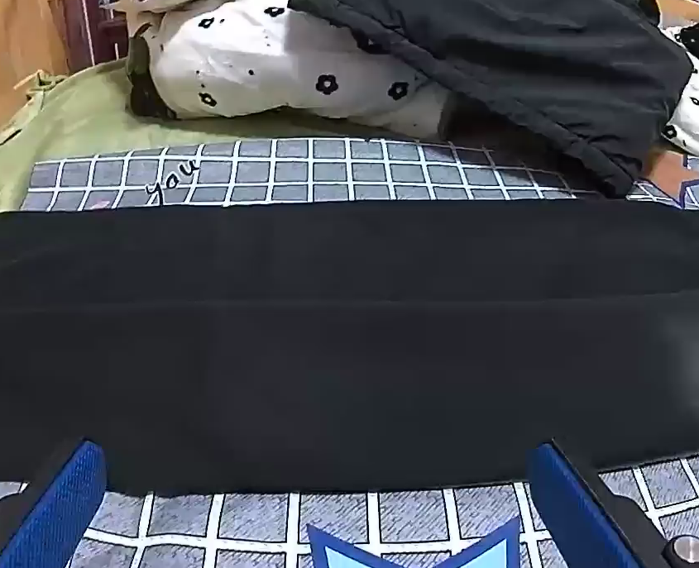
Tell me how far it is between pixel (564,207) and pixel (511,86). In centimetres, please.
15.1 centimeters
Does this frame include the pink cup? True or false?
false
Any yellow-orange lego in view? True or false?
false
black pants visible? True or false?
true
